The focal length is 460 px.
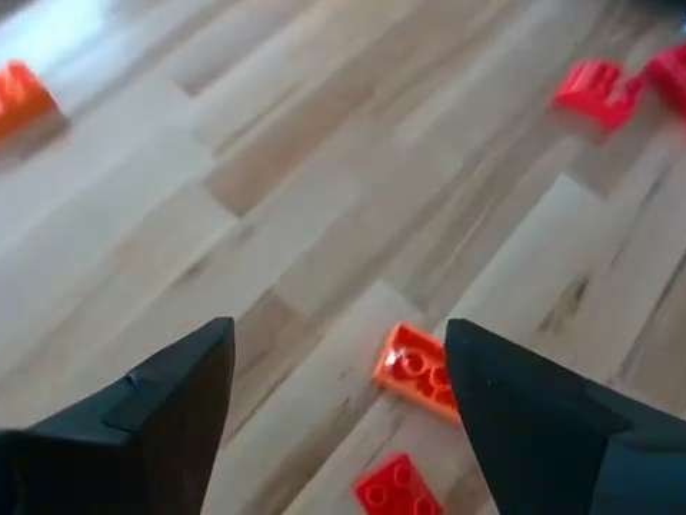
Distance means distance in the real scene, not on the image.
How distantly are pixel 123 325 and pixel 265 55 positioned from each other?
215mm

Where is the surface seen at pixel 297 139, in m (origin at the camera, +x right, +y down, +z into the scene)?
(-0.031, -0.079, 0.312)

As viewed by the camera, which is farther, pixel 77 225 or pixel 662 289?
pixel 662 289

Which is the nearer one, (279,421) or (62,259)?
(279,421)

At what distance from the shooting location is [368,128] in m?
0.320

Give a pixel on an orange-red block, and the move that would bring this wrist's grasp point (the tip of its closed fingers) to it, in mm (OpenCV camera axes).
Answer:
[419, 368], offset (38, 37, 133)

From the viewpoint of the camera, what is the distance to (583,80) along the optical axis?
0.337 metres

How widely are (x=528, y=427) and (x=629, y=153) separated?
0.318m

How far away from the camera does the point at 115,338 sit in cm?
25.2

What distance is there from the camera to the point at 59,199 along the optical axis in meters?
0.280

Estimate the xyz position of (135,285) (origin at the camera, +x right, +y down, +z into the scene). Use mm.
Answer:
(-123, 17, 264)

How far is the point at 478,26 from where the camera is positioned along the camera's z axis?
0.365 metres

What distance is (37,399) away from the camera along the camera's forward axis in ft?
0.776

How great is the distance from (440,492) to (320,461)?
6.3 cm

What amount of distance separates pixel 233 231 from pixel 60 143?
0.443ft

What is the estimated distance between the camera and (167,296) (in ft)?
0.866

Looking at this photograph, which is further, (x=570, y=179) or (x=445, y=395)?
(x=570, y=179)

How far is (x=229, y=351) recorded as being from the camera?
9.7 cm
